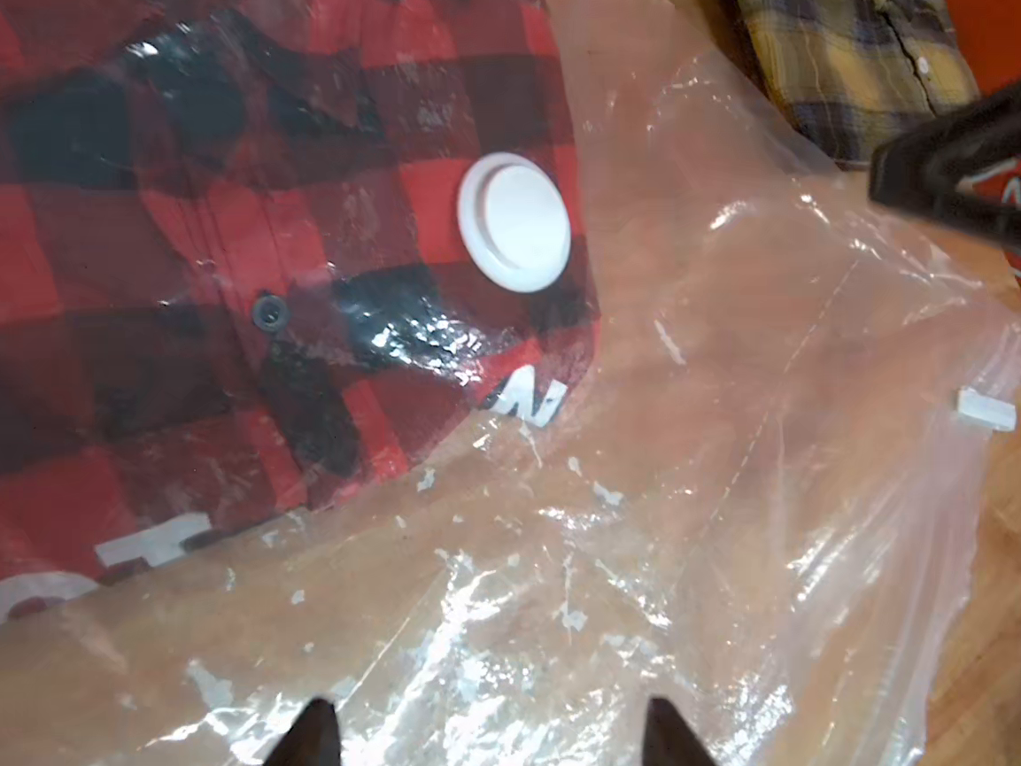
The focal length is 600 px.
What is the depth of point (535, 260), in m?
0.230
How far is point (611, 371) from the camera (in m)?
0.300
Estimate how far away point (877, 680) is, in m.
0.318
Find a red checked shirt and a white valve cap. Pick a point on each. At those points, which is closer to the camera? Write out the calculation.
Red checked shirt: at (59, 295), depth ≈ 15.8 cm
White valve cap: at (514, 221), depth ≈ 22.6 cm
Comparison: 15.8 < 22.6
Closer: red checked shirt
